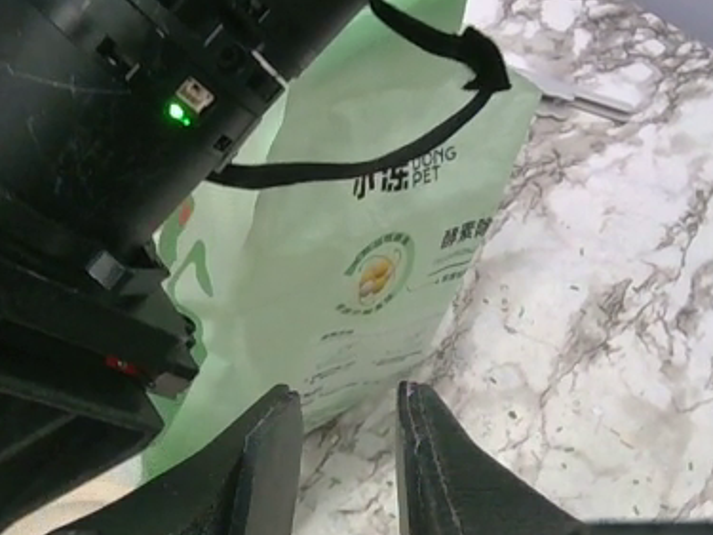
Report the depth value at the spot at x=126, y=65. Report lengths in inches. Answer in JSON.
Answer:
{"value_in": 5.2}
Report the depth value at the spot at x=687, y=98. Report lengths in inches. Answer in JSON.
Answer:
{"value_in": 27.2}
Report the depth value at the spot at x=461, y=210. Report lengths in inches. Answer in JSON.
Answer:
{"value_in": 14.3}
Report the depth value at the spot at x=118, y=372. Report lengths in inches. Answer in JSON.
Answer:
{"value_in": 6.8}
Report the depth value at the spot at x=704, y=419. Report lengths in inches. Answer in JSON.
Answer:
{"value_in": 20.1}
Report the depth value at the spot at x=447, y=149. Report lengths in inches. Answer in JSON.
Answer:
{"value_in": 13.5}
